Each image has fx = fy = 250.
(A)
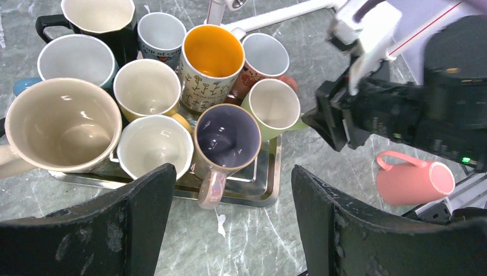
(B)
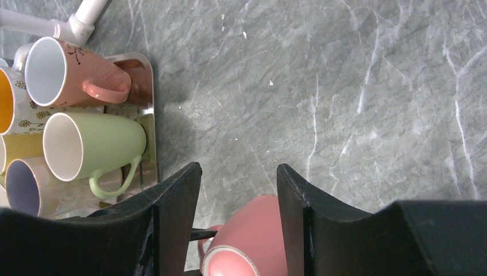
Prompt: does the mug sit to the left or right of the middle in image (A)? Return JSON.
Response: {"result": "right"}

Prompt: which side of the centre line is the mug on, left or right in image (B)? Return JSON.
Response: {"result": "left"}

